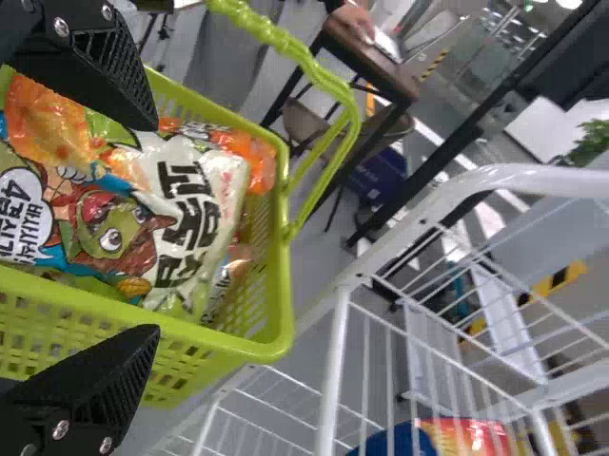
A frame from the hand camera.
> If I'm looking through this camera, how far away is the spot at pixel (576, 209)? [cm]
170.7 centimeters
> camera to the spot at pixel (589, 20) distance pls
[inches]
54.2 inches
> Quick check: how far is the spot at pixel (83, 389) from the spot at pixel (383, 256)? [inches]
9.5 inches
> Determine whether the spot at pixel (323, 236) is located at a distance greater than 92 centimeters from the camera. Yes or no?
yes
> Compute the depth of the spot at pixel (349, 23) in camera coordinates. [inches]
45.1 inches
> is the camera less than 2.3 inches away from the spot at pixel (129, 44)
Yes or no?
no
